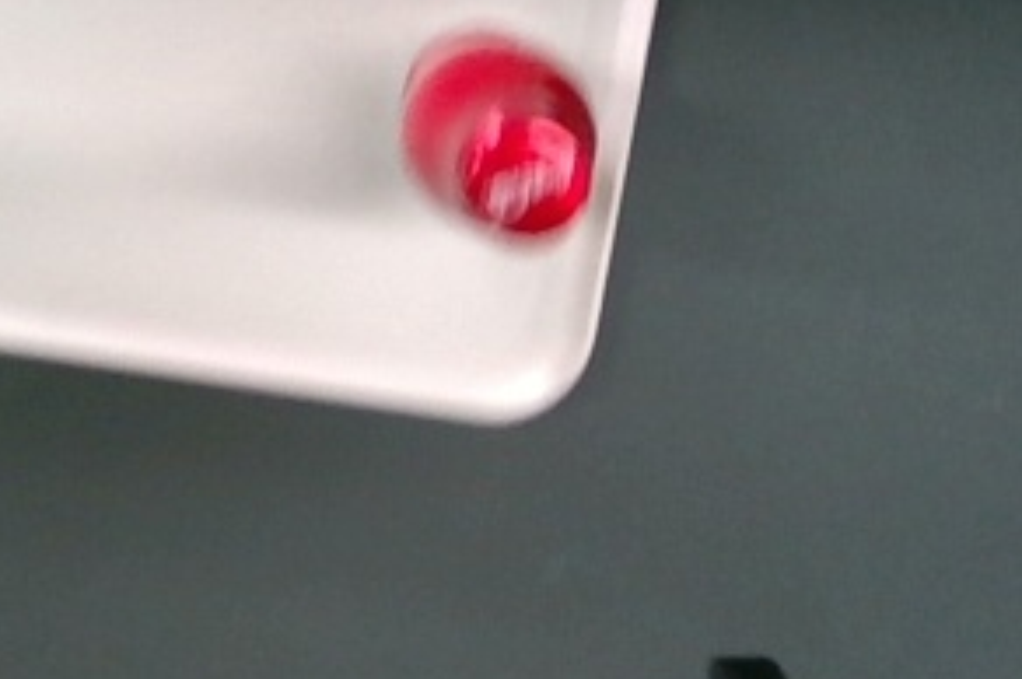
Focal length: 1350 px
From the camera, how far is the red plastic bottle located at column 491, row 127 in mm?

~354 mm

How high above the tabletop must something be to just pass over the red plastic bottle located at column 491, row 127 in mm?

~105 mm

